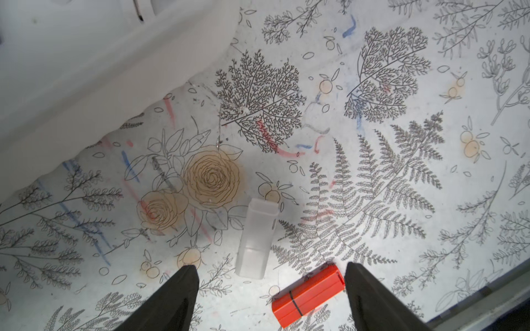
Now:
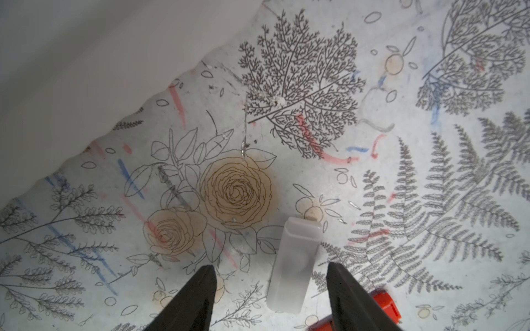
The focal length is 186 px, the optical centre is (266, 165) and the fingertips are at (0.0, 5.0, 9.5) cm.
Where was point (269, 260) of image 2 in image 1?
[238, 235]
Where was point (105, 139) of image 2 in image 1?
[113, 135]
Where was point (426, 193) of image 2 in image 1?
[358, 181]
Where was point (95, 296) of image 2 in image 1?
[91, 266]
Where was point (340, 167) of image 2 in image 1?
[291, 160]
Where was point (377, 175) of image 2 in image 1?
[320, 166]
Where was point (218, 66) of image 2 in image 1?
[200, 85]
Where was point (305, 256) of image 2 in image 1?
[267, 232]
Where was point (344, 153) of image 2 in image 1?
[294, 149]
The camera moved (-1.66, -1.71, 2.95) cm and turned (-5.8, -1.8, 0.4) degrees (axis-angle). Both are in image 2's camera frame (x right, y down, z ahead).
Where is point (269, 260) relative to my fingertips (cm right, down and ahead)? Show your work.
Match in image 1: (238, 235)
Lens distortion: small
Corrected for the turn = (238, 235) rotated by (5.8, 1.8, -0.4) degrees = (245, 214)
Parallax in y = 214 - 260 = -46 px
Pixels from centre = 214 - 165 = 49 px
Depth = (focal length * move down - pixels from centre * move ahead) / parallax = (186 * (-1.71) - 49 * 2.95) / (-46) = (-318.06 - 144.55) / (-46) = -462.61 / (-46) = 10.1 cm
Right of the camera: about 0.1 cm
Down from the camera: about 4.9 cm
From the fingertips = (right, down, depth) - fingertips = (0.1, 4.9, 10.1) - (0.0, 5.0, 9.5) = (0.1, -0.1, 0.6) cm
Would the fingertips close on that exact spot? maybe
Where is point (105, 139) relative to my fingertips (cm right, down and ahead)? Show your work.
Match in image 1: (113, 135)
Lens distortion: small
Corrected for the turn = (113, 135) rotated by (5.8, 1.8, -0.4) degrees = (119, 117)
Parallax in y = 117 - 139 = -22 px
Pixels from centre = 117 - 165 = -48 px
Depth = (focal length * move down - pixels from centre * move ahead) / parallax = (186 * (-1.71) - (-48) * 2.95) / (-22) = (-318.06 - (-141.6)) / (-22) = -176.46 / (-22) = 8.0 cm
Right of the camera = (x - centre x) * depth / focal length = (105 - 266) * 8.0 / 186 = -6.9 cm
Down from the camera = (y - centre y) * depth / focal length = (139 - 165) * 8.0 / 186 = -1.1 cm
From the fingertips = (right, down, depth) - fingertips = (-6.9, -1.1, 8.0) - (0.0, 5.0, 9.5) = (-6.9, -6.1, -1.5) cm
Would the fingertips close on that exact spot? no
